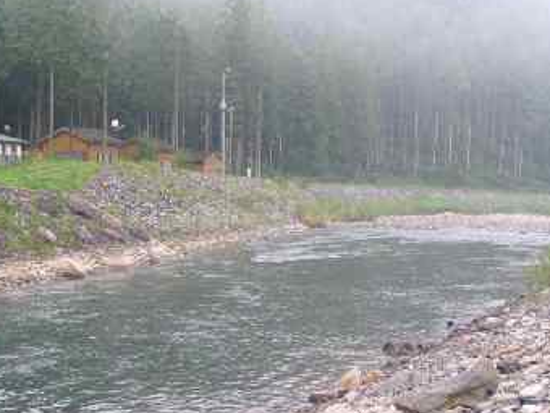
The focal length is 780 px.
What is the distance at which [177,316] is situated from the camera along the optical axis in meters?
19.0

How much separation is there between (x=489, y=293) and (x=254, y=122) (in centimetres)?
5898

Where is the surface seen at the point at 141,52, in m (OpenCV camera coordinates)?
(-13.04, -14.99, 77.75)

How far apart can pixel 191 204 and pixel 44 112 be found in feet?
124

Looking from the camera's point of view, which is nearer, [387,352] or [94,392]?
[94,392]

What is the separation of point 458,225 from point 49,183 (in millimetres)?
29876

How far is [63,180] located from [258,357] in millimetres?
25756

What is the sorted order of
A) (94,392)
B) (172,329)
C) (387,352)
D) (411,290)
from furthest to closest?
1. (411,290)
2. (172,329)
3. (387,352)
4. (94,392)

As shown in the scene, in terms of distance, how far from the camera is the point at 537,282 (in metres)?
20.7

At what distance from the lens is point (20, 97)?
240 ft

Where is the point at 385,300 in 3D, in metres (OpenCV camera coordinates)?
(3.08, 2.61, 21.66)

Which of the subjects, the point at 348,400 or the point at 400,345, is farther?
the point at 400,345

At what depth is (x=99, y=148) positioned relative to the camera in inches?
2569

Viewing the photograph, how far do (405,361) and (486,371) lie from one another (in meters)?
4.90

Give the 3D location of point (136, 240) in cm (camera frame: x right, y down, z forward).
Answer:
(-592, 147, 3368)

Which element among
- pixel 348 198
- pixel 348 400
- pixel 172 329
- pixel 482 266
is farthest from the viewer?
pixel 348 198

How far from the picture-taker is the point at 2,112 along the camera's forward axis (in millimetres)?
75401

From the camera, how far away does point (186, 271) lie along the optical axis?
28331mm

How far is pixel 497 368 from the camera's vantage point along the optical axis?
9.57 m

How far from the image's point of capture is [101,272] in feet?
89.7

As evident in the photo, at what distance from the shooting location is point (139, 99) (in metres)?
77.6

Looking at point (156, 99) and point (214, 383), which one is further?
point (156, 99)

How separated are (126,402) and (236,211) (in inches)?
1435
